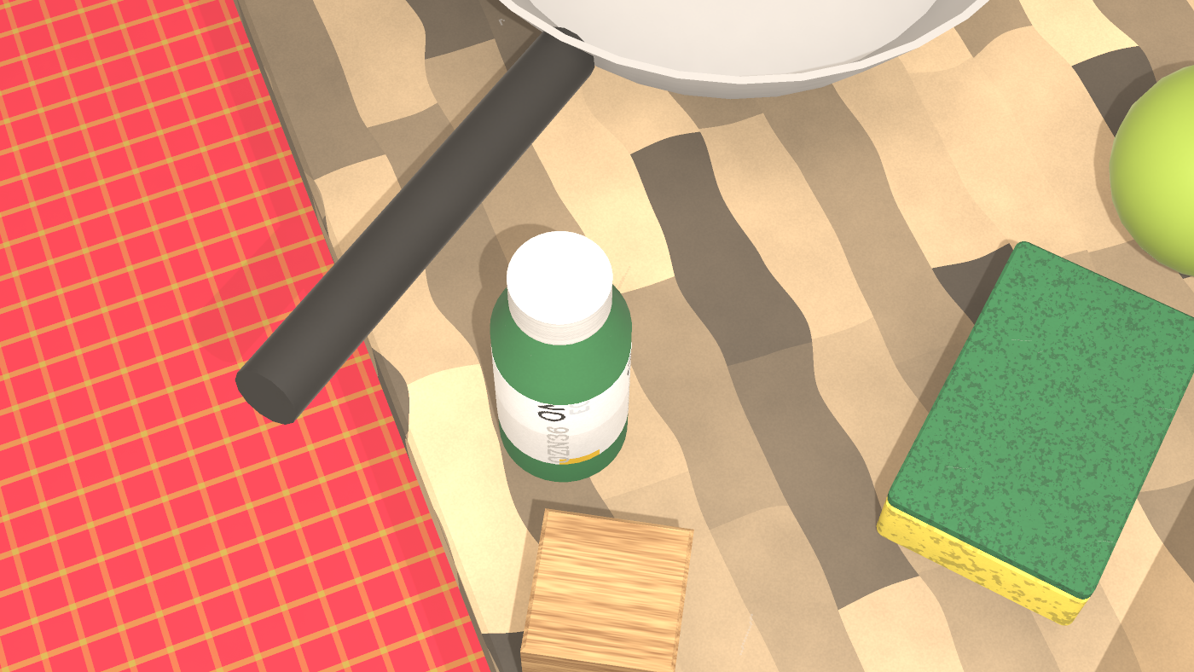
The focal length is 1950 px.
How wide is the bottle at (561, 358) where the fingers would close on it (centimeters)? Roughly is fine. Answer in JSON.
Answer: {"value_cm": 4}
